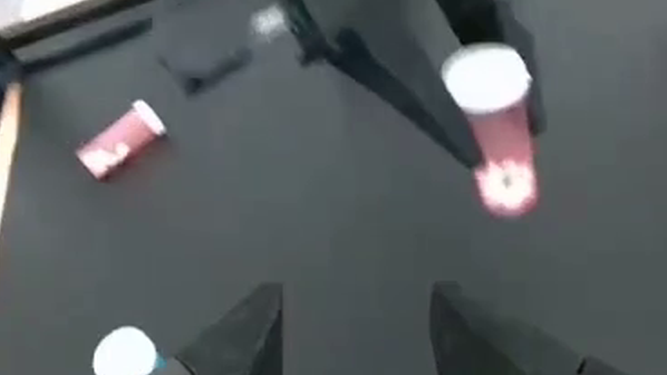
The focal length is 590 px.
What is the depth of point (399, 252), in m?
0.33
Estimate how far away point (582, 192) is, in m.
0.33
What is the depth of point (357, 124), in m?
0.41
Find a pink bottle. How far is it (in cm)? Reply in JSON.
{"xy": [501, 131], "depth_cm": 20.7}
